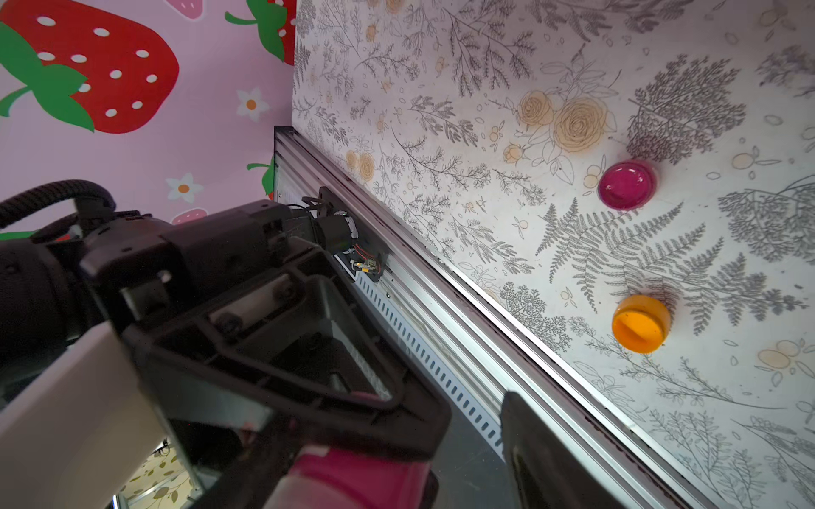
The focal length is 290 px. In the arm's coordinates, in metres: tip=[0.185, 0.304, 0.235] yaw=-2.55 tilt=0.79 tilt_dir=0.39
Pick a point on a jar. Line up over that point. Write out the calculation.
Jar: at (366, 478)
Going straight down, the gripper lands at: (589, 251)
Error right in the picture ≈ 0.012 m (measured parallel to the ground, though from here the point appears left of the landing spot)
Error up in the picture ≈ 0.007 m (measured parallel to the ground, though from here the point appears below the landing spot)
Picture right, in the arm's axes = (cos(yaw), sin(yaw)) = (cos(-2.55), sin(-2.55)) = (-0.830, -0.558)
Picture up, in the arm's axes = (-sin(yaw), cos(yaw)) = (0.558, -0.830)
Move = error right * picture right + error up * picture up = 0.012 * (-0.830, -0.558) + 0.007 * (0.558, -0.830) = (-0.006, -0.013) m
Goal = tip + move = (0.185, 0.304) + (-0.006, -0.013) = (0.179, 0.291) m
Length of the move = sqrt((-0.006)^2 + (-0.013)^2) = 0.014 m
Lined up before moving (within 0.02 m)? 0.014 < 0.02, so yes
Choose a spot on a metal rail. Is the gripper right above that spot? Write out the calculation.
Metal rail: at (463, 309)
Going straight down, the gripper lands at: (589, 251)
Error right in the picture ≈ -0.125 m
Error up in the picture ≈ -0.107 m
Picture right, in the arm's axes = (cos(yaw), sin(yaw)) = (cos(-2.55), sin(-2.55)) = (-0.830, -0.558)
Picture up, in the arm's axes = (-sin(yaw), cos(yaw)) = (0.558, -0.830)
Move = error right * picture right + error up * picture up = -0.125 * (-0.830, -0.558) + (-0.107) * (0.558, -0.830) = (0.044, 0.159) m
Goal = tip + move = (0.185, 0.304) + (0.044, 0.159) = (0.229, 0.463) m
Length of the move = sqrt(0.044^2 + 0.159^2) = 0.165 m
Lined up (within 0.02 m)? 0.165 >= 0.02, so no
